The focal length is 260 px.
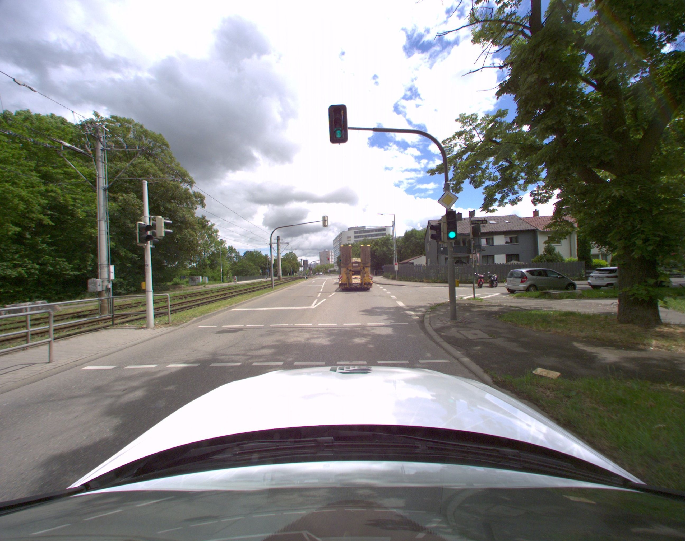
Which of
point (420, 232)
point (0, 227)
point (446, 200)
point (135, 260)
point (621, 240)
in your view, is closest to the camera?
point (621, 240)

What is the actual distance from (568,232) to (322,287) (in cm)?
1941

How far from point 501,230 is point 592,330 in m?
34.7

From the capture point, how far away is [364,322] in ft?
25.0

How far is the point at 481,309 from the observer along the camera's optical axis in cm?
874

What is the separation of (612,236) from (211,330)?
9.46 m

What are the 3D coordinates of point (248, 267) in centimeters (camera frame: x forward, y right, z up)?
(7667, -2960, 42)

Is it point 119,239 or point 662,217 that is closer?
point 662,217

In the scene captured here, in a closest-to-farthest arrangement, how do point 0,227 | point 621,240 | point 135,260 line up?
point 621,240
point 0,227
point 135,260

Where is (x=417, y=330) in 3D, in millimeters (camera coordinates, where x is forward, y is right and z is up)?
(6585, 1814, -1557)

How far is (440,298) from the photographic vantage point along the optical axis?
14.1 metres

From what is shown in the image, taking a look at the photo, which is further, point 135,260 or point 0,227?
point 135,260

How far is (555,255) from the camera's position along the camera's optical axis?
3043 centimetres

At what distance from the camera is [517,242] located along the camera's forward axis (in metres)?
35.7

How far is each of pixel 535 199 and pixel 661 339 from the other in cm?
756

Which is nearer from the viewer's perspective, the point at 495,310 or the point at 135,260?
the point at 495,310

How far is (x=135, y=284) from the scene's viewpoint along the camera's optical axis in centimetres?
2530

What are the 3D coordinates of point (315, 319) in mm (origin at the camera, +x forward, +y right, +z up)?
(7909, -986, -1549)

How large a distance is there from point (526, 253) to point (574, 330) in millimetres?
36199

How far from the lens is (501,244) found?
35.5 m

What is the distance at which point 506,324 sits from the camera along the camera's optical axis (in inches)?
247

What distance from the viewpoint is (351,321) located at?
25.4 ft

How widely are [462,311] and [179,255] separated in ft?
99.5
